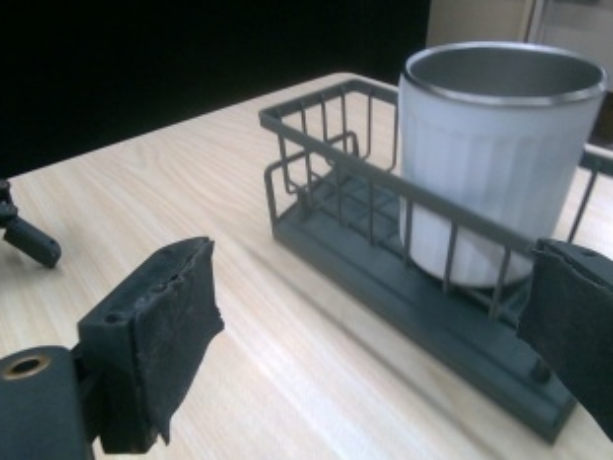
Straight-line distance, the metal mug seen at [495, 153] to the point at [604, 299]? Give it in centimeters.
=> 10.7 cm
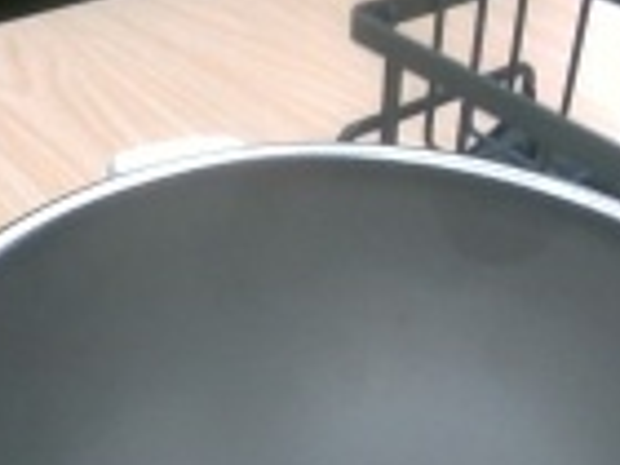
Straight-line distance, the cup seen at [365, 418] to the point at [369, 99]? Give it in centimeters.
=> 35.5 cm
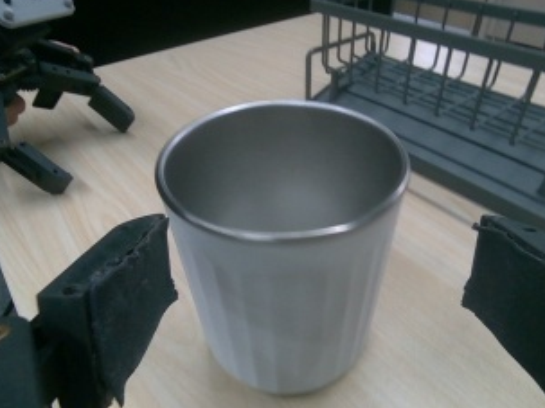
Straight-line distance, the mug seen at [285, 234] to the point at [367, 54]? Give it in centimeters.
=> 32.9 cm
